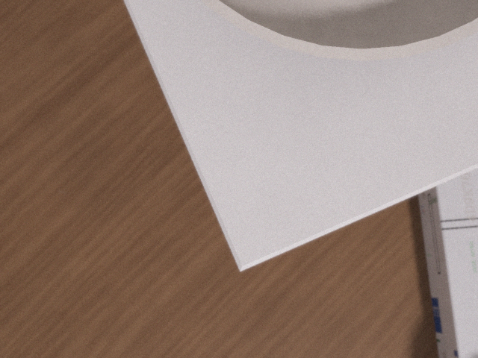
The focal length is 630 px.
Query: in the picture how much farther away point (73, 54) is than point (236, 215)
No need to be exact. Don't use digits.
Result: twenty-six centimetres
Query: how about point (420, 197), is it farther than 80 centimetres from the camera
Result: no
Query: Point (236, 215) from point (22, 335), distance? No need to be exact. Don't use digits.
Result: twenty-eight centimetres
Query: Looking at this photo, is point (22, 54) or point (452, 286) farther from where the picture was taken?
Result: point (22, 54)
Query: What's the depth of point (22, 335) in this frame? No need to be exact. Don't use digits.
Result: forty centimetres
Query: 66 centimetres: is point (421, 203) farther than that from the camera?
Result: no
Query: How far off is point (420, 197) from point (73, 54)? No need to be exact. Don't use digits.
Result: twenty-five centimetres
